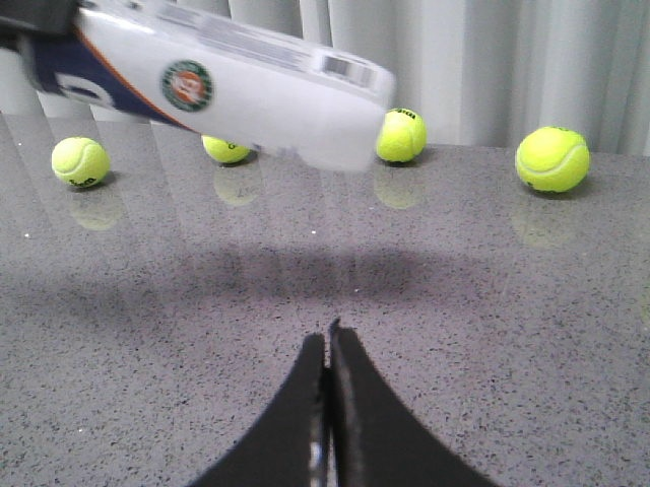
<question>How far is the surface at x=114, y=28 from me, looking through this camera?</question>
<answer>27.1 cm</answer>
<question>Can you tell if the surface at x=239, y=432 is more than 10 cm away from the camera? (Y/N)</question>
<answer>Y</answer>
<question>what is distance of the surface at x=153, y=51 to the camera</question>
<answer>27.4 cm</answer>
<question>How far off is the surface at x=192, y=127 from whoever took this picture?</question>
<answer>30.2 cm</answer>
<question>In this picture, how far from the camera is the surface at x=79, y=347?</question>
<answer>38.7 cm</answer>
